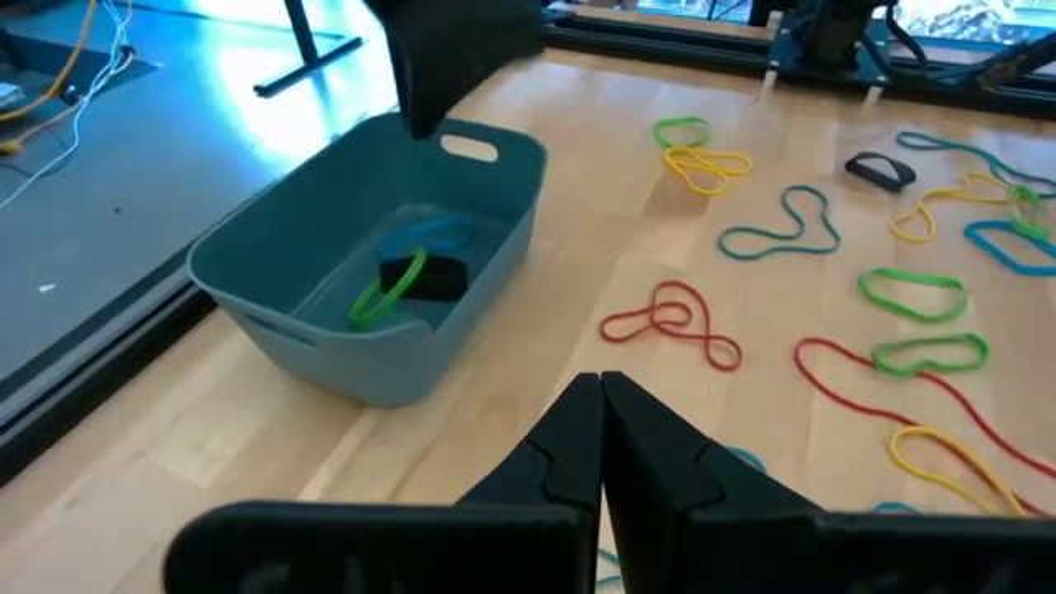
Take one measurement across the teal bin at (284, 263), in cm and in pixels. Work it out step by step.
Physical size ~ 15.1 cm
Edges: (292, 172), (486, 308)
Apparent size = sqrt((486 - 292)**2 + (308 - 172)**2) = 237 px
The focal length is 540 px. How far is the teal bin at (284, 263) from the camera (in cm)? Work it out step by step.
Distance from the camera = focal length * physical size / apparent size = 540 * 15.1 / 237 = 34.4 cm
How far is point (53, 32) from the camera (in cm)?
299.4
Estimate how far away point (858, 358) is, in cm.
32.8
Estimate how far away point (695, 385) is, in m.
0.32
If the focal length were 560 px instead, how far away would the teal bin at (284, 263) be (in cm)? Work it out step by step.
Distance from the camera = focal length * physical size / apparent size = 560 * 15.1 / 237 = 35.7 cm
